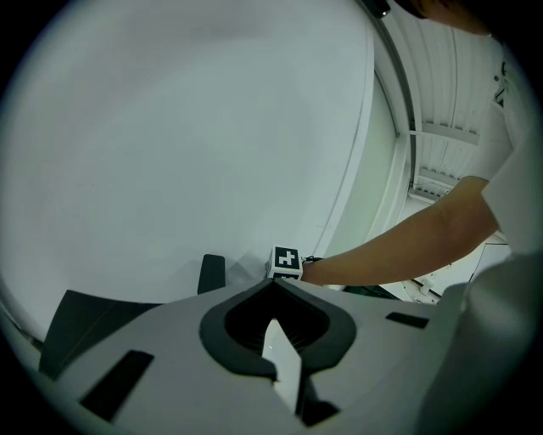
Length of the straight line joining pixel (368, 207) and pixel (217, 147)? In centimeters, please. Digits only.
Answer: 161.5
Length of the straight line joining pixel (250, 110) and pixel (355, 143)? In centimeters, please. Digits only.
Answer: 41.9
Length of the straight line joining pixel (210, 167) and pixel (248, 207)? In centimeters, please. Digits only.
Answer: 11.2
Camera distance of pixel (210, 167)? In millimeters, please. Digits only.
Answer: 210
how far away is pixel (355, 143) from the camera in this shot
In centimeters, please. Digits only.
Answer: 40.3
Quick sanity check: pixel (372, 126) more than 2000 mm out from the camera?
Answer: No.
